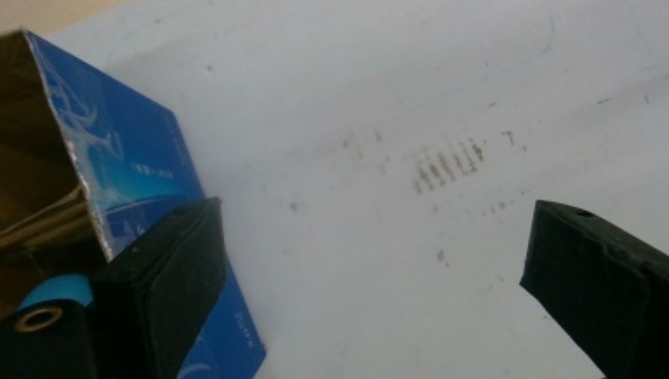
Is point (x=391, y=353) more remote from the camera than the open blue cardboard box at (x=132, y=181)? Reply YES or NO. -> YES
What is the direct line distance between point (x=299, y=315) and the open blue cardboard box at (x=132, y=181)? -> It's about 19.2 centimetres.
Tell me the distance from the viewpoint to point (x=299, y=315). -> About 35.0 centimetres from the camera.
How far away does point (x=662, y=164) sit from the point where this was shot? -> It's roughly 35.0 centimetres from the lens.
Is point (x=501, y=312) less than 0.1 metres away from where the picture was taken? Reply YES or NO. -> NO
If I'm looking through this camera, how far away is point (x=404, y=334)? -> I'd say 34.9 centimetres.
